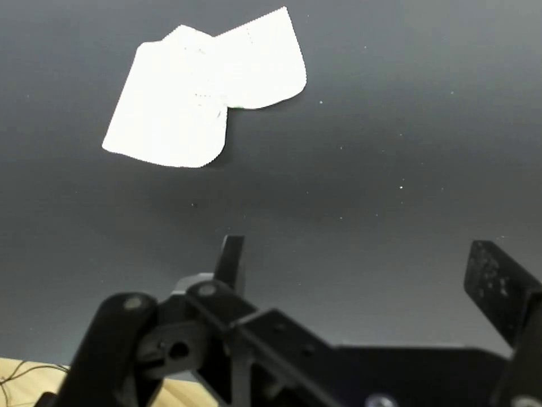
how far between pixel (68, 343) and pixel (408, 183)
Report lengths in cm. Just the number. -> 60.6
What is the range offset of pixel (68, 343) behind pixel (82, 115)? Report lengths in cm. Just the number. -> 18.3
Give me the depth of pixel (398, 17). Report lengths in cm. Just the number. -> 43.3
So how far away from us is pixel (374, 192) in this picture? Report lengths in cm. Just the number. -> 51.9
What's the depth of pixel (428, 193) in this frame? Report lengths in cm. Just the number. -> 51.2
Along the viewing direction, how far away is pixel (369, 122)? Report lengths in cm. Just the number. -> 48.3
